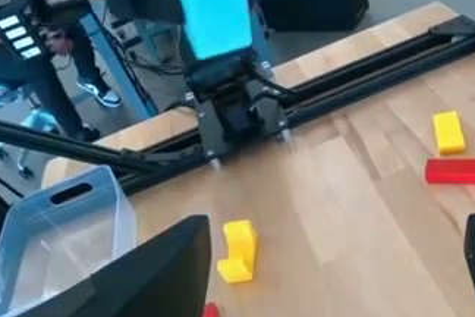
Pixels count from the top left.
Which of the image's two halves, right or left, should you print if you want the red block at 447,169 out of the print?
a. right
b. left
b.
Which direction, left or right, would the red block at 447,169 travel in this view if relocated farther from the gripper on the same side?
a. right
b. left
a.
